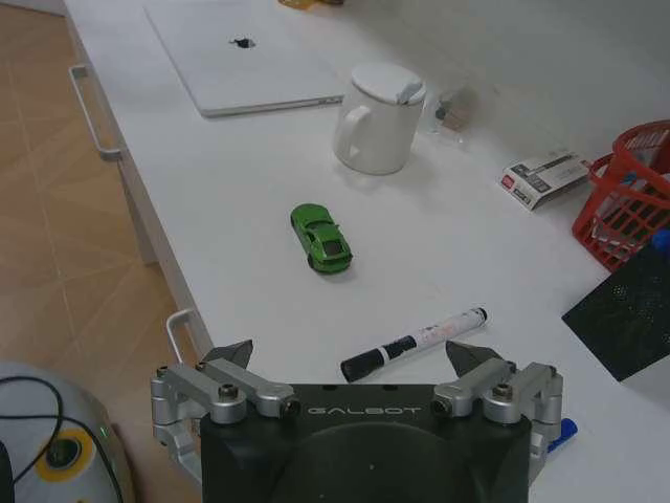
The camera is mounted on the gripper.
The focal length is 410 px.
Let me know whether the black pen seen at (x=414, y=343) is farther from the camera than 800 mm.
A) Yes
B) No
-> B
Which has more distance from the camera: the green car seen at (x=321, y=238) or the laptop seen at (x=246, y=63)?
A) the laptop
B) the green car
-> A
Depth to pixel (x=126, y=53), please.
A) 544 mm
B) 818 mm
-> A
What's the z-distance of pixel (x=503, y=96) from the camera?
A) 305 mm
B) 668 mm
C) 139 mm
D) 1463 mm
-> B
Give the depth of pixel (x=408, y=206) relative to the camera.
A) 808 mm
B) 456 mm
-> B
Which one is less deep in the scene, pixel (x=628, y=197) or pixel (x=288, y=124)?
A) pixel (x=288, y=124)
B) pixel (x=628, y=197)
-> B
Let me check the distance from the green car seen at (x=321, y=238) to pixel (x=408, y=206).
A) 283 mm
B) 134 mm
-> B
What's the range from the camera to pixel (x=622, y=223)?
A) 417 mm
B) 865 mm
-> A
